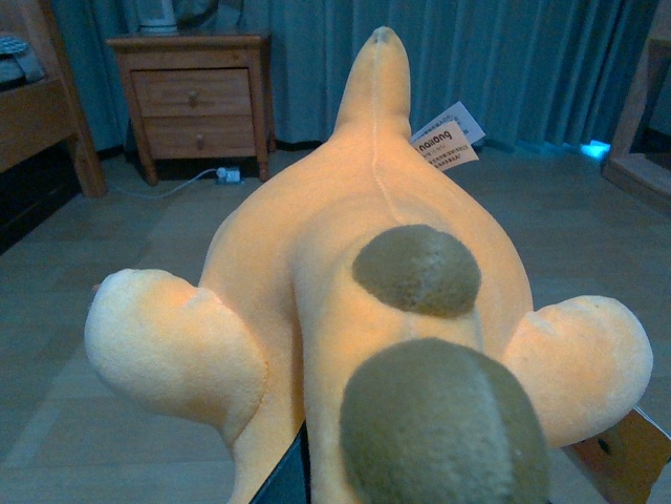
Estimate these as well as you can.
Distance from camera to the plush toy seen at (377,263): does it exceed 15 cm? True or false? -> false
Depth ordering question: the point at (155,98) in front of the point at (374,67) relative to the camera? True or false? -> false
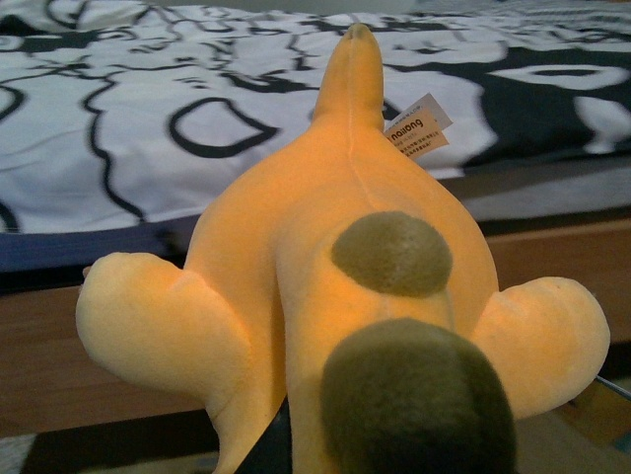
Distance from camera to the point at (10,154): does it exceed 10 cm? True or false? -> true
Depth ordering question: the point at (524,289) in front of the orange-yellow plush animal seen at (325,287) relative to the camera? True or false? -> false
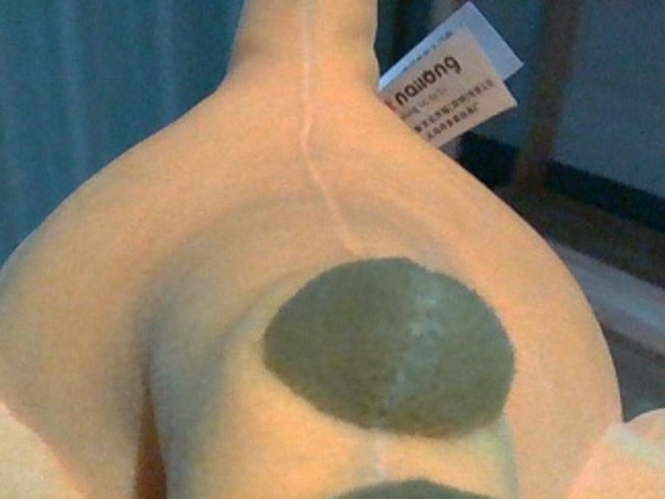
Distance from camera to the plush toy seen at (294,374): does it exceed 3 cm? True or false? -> true
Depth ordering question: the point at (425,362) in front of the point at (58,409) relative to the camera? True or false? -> true
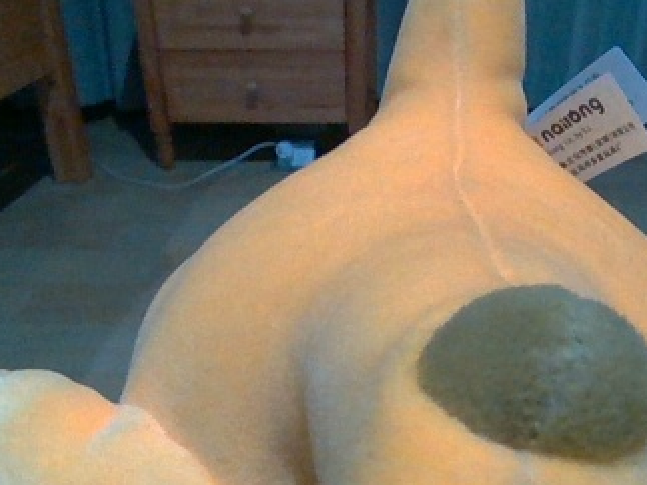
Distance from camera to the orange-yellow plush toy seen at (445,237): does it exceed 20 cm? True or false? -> false
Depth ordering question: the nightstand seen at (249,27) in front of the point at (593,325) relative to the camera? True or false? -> false
